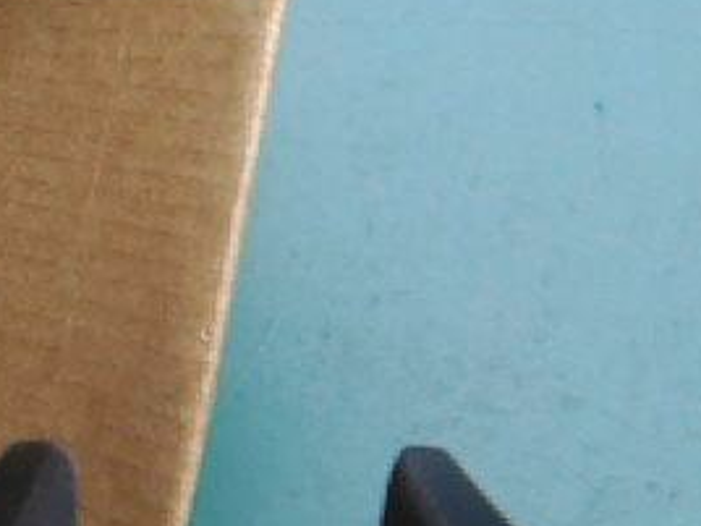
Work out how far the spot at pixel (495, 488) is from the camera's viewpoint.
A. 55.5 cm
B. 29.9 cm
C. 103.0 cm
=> B.
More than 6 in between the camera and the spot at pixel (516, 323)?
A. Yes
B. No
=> A.
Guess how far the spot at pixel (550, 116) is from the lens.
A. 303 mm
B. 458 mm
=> A.
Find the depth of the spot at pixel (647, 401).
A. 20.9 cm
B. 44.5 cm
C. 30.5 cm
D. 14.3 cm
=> C.
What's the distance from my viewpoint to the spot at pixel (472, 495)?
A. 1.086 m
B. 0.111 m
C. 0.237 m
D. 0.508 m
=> B.
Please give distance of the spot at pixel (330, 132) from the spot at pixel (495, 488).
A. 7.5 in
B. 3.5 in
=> B.
